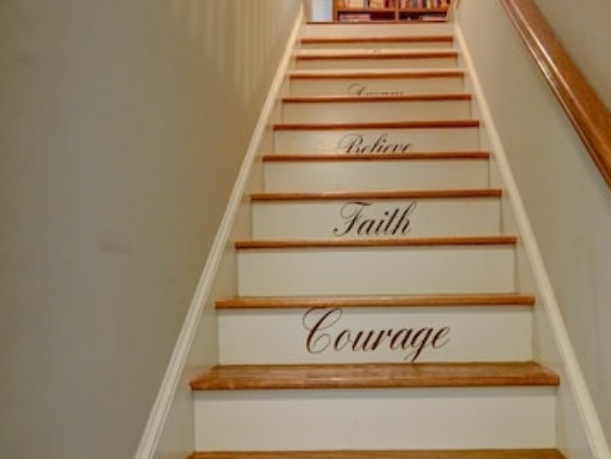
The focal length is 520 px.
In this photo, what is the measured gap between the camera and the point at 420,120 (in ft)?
7.44

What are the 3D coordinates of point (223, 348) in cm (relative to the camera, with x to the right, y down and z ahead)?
(-21, 33, 143)

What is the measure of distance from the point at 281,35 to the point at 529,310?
198 cm

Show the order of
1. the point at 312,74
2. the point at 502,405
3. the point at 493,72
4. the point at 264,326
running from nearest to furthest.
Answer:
the point at 502,405 < the point at 264,326 < the point at 493,72 < the point at 312,74

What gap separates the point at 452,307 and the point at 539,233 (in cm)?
31

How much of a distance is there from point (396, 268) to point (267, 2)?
1449mm

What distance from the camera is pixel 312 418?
1196mm

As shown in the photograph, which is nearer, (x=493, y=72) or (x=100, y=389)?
(x=100, y=389)

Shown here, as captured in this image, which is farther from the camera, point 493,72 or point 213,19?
point 493,72

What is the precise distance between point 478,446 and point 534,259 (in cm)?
52

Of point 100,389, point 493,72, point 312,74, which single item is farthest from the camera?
point 312,74

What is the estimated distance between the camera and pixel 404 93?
258cm

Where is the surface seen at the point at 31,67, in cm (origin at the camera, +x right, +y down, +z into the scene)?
(-35, -21, 74)

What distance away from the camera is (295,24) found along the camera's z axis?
3.16 meters

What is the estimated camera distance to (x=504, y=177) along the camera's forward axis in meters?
1.68

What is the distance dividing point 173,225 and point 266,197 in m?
0.63

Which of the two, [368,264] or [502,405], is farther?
[368,264]

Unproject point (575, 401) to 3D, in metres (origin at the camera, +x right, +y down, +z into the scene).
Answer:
(0.56, 0.36, 0.98)

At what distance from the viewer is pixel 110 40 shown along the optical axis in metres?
0.96

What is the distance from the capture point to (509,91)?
166 centimetres

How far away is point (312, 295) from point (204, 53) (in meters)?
0.75

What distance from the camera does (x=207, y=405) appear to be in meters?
1.24

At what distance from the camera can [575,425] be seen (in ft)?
3.22
